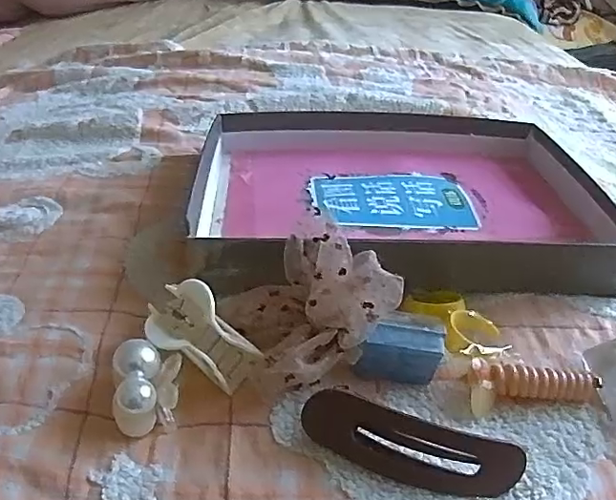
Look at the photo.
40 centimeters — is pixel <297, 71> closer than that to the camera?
no
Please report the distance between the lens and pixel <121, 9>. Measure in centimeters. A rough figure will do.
Depth: 129 centimeters.
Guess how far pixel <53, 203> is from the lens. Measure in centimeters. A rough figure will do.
The camera is 45 centimeters from pixel <53, 203>.
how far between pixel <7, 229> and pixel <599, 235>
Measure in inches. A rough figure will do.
roughly 18 inches
